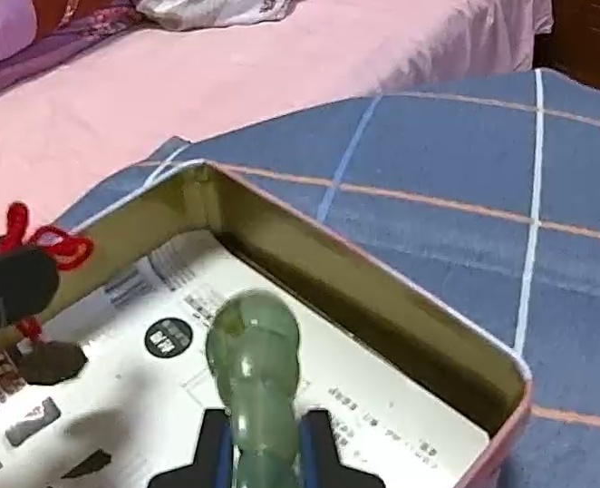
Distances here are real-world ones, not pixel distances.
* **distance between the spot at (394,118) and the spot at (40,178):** 43 centimeters
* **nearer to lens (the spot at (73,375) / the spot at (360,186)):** the spot at (73,375)
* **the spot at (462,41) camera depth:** 89 centimeters
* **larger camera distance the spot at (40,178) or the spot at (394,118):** the spot at (40,178)
